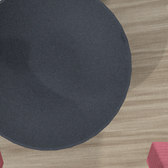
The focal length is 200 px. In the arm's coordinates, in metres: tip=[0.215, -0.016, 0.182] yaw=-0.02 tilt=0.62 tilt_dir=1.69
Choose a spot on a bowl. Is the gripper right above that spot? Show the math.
Bowl: at (49, 71)
Where the gripper would land if lowered vertically: (79, 126)
Error right in the image ≈ -0.040 m
Error up in the image ≈ 0.069 m
Image right, in the arm's axes = (cos(yaw), sin(yaw)) = (cos(-0.02), sin(-0.02)) = (1.000, -0.020)
Image up, in the arm's axes = (-sin(yaw), cos(yaw)) = (0.020, 1.000)
Move = error right * image right + error up * image up = -0.040 * (1.000, -0.020) + 0.069 * (0.020, 1.000) = (-0.039, 0.070) m
New position = tip + move = (0.215, -0.016) + (-0.039, 0.070) = (0.176, 0.054) m
Length of the move = sqrt((-0.039)^2 + 0.070^2) = 0.080 m
Lined up (within 0.02 m)? 0.080 >= 0.02, so no
